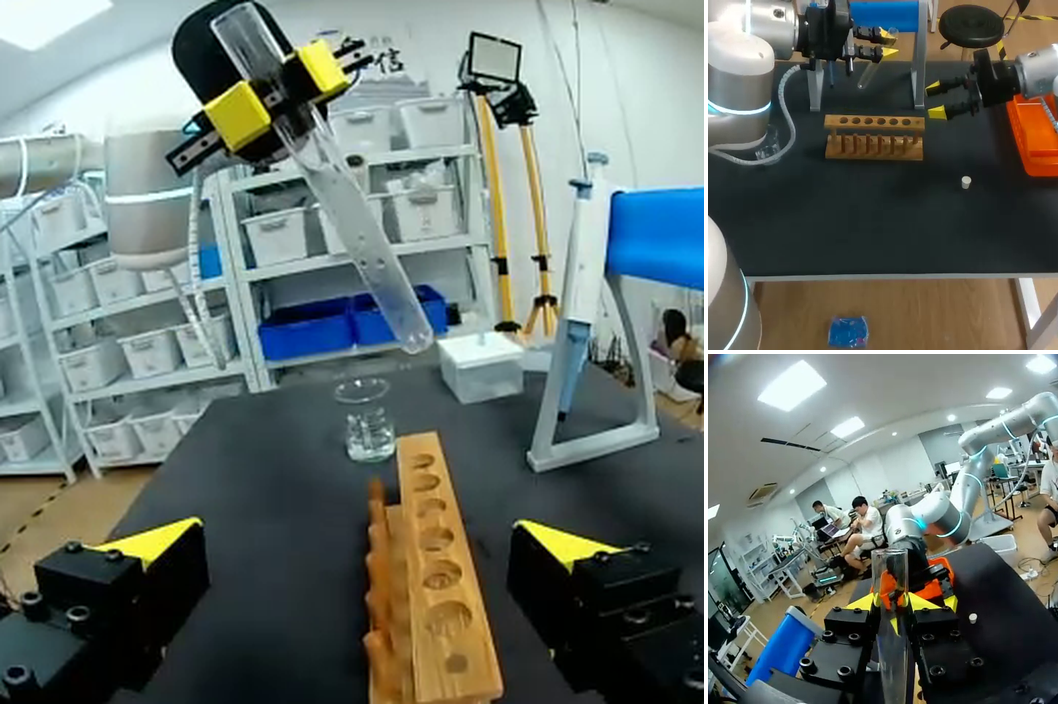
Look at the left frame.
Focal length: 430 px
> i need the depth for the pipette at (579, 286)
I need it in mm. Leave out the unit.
306
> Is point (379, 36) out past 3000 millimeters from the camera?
Nope.
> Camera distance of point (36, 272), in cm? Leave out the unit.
188.7
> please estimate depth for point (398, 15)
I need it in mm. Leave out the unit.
1982
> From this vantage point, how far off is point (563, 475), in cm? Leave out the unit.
38.2
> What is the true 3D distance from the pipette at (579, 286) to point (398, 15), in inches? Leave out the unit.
102.1
